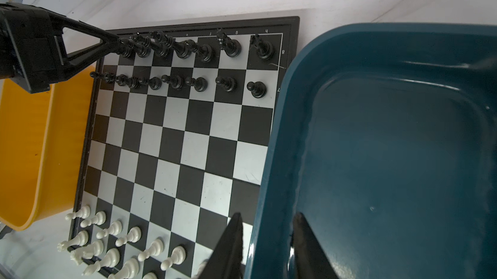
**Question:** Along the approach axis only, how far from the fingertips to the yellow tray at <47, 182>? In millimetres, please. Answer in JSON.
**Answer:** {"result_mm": 141}

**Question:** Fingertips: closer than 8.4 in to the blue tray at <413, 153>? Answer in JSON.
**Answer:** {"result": true}

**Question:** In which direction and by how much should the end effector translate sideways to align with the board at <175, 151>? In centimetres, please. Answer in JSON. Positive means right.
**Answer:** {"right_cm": -10.5}

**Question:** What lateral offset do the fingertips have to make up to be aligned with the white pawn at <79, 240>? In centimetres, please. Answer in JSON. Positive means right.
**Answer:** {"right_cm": -25.5}

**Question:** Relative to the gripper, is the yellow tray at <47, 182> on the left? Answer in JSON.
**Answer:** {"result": true}

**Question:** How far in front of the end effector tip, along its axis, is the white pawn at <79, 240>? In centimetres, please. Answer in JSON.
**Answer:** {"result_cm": 11.2}

